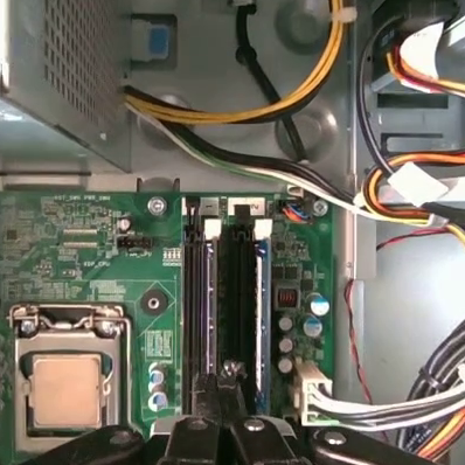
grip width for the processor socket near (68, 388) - 3.1 cm
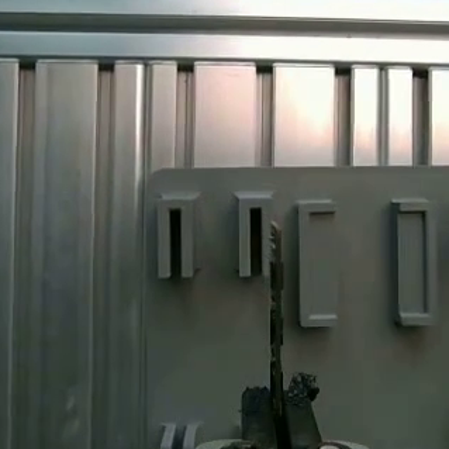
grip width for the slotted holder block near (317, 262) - 1.8 cm
